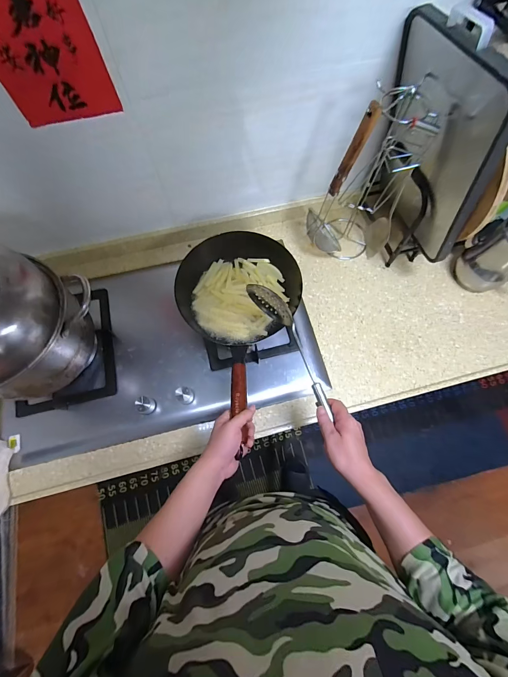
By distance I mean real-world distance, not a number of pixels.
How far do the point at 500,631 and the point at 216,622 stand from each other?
28.1 centimetres

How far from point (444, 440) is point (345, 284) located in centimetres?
96.5

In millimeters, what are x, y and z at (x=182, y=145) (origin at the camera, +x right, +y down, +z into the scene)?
(-147, -400, 618)

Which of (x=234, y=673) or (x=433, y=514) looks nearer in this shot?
(x=234, y=673)

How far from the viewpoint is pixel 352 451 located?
459mm

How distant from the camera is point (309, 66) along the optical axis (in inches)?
21.89

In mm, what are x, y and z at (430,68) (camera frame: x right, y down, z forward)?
(297, -455, 503)

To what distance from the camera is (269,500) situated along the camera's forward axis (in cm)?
51.6

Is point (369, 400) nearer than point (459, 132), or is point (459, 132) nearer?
point (459, 132)

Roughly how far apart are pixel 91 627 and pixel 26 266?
20.21 inches

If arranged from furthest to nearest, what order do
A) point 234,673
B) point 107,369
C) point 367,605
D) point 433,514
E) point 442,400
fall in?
1. point 442,400
2. point 433,514
3. point 107,369
4. point 367,605
5. point 234,673

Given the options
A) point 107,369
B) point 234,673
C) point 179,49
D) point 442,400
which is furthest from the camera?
point 442,400

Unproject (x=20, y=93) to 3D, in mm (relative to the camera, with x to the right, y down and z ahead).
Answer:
(-359, -377, 458)

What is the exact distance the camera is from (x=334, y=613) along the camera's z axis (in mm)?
258

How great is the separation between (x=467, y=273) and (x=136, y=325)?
858mm

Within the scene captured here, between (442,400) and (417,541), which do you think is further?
(442,400)

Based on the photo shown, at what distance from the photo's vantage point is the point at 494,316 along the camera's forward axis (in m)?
0.77

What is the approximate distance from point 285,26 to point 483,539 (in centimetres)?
179.2

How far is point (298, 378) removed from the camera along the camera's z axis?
71.2cm

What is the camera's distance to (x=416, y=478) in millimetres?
1297

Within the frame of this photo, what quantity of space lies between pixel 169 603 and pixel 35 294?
0.47 metres

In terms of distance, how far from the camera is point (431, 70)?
50.3 centimetres

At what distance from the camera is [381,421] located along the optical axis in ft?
4.56
